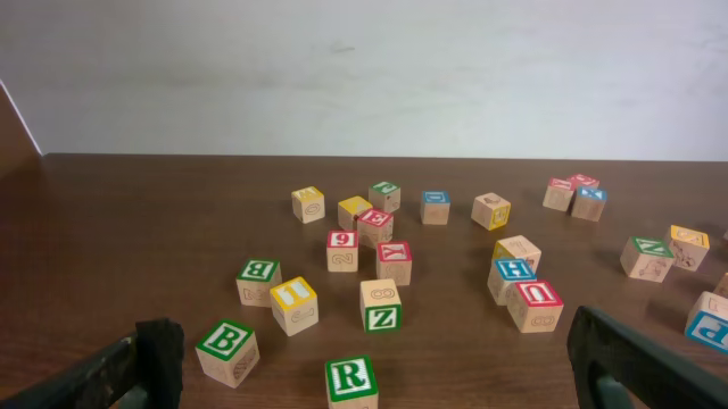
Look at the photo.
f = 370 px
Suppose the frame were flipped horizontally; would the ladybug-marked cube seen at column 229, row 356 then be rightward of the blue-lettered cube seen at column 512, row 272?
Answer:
Yes
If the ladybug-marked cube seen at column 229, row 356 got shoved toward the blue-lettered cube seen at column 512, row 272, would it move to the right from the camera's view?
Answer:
Yes
